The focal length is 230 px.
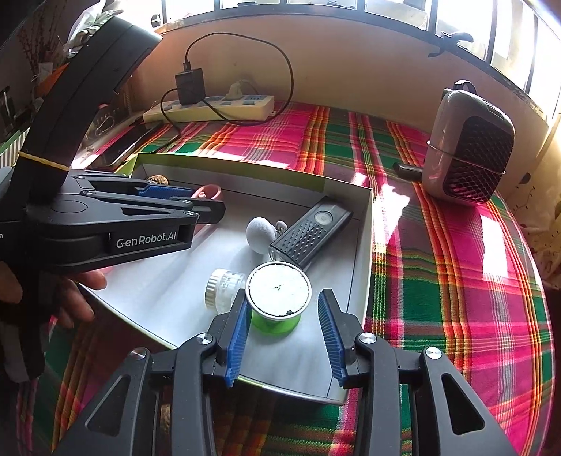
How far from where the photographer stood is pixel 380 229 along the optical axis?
0.185 m

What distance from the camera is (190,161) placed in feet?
0.636

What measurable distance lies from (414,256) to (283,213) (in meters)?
0.119

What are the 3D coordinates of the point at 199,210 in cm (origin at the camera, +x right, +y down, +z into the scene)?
(-5.3, -1.2, 14.1)

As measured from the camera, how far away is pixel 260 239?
0.149m

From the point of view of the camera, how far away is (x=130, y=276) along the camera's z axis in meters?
0.146

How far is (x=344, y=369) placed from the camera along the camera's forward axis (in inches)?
2.60

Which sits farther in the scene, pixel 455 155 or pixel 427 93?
pixel 427 93

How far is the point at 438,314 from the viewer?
130 millimetres

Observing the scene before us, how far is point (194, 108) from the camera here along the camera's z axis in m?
0.333

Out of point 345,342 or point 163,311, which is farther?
point 163,311

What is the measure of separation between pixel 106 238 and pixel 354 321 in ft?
0.354

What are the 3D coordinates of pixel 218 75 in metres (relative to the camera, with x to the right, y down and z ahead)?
(-0.135, -0.330, 0.393)

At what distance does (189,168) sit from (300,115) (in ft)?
0.791

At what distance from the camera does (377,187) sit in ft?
0.731

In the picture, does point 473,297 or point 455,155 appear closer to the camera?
point 473,297

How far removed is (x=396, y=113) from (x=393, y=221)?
316mm
